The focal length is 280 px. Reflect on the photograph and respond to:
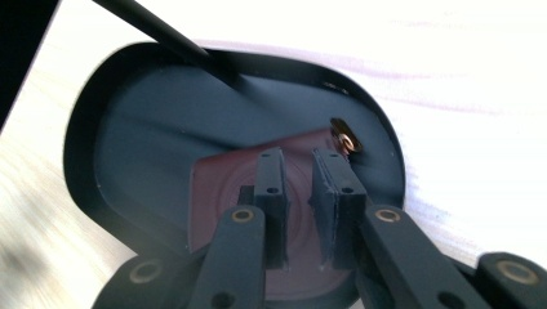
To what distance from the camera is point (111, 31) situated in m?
0.317

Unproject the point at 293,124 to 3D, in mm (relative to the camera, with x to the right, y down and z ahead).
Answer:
(14, -21, 187)

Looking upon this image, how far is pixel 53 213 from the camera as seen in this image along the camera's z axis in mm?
296

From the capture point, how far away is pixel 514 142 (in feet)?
0.446

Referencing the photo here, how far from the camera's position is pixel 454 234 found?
0.456 feet

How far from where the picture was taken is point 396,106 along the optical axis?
16.3cm

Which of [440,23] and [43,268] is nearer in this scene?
[440,23]

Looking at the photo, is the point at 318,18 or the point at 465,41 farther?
the point at 318,18

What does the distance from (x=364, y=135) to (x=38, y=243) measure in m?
0.347

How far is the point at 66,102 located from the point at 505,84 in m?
0.411

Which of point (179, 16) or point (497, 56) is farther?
point (179, 16)

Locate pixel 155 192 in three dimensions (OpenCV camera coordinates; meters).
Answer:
(-0.098, 0.031, 0.234)

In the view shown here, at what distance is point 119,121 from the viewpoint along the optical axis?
0.275 metres

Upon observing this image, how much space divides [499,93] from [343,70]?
0.276 feet

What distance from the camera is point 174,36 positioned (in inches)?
6.59

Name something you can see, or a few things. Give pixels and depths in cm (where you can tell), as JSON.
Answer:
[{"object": "pouch", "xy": [219, 179]}, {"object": "tray", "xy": [78, 142], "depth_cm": 26.9}]

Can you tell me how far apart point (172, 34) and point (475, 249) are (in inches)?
7.84

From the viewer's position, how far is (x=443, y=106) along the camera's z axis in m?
0.153
